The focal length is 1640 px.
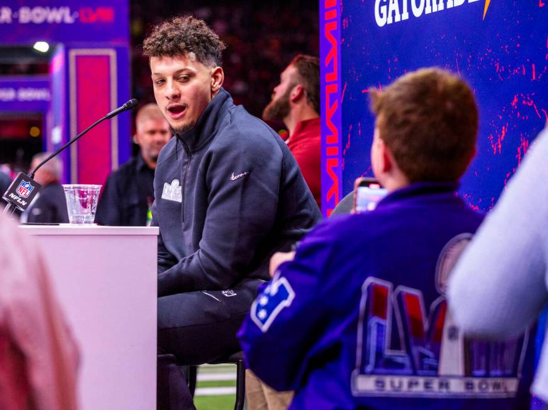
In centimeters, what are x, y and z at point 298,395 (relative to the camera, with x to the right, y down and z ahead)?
(4, 34, 295)

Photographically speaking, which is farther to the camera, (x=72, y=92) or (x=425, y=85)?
(x=72, y=92)

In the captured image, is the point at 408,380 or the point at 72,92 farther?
the point at 72,92

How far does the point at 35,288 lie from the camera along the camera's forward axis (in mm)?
2182

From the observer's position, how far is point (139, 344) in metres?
4.42

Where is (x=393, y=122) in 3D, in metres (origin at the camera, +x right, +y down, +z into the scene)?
(0.20, -0.14, 2.79)

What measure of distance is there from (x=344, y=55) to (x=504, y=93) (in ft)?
6.14

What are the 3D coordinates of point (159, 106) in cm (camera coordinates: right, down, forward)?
(-39, -33, 554)

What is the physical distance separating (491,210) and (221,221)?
834mm

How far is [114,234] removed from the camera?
14.4ft

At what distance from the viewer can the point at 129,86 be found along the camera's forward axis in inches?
630

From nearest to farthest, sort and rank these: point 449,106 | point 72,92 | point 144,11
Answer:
point 449,106 < point 72,92 < point 144,11

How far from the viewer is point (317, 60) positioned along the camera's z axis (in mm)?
8578

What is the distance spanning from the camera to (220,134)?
16.8 feet

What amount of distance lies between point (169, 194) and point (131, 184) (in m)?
4.86

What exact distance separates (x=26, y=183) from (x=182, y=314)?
61cm

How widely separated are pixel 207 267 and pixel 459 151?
6.80 feet

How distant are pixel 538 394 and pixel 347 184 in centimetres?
440

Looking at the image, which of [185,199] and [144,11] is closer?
[185,199]

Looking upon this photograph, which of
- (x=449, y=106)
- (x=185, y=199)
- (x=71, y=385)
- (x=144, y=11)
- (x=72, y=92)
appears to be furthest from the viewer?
(x=144, y=11)

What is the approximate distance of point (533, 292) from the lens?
221 cm

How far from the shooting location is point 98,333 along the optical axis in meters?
4.33

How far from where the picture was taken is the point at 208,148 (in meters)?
5.03
